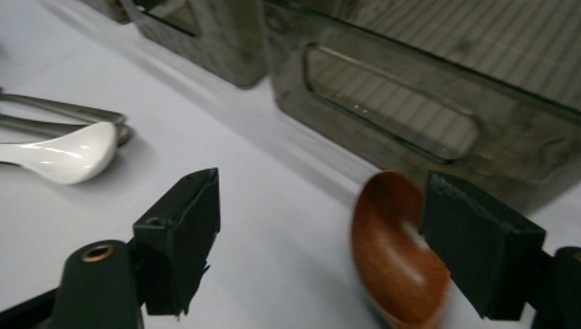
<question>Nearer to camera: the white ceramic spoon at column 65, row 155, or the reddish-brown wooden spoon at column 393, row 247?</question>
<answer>the reddish-brown wooden spoon</answer>
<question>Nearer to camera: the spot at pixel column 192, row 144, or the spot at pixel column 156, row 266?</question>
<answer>the spot at pixel column 156, row 266</answer>
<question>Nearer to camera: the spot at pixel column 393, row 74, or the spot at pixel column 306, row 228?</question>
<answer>the spot at pixel column 393, row 74</answer>
